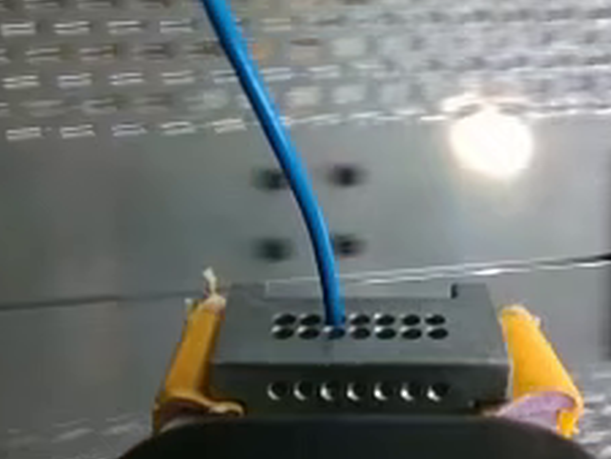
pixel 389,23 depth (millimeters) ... 340
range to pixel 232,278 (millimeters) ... 348
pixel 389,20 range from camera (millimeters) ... 340
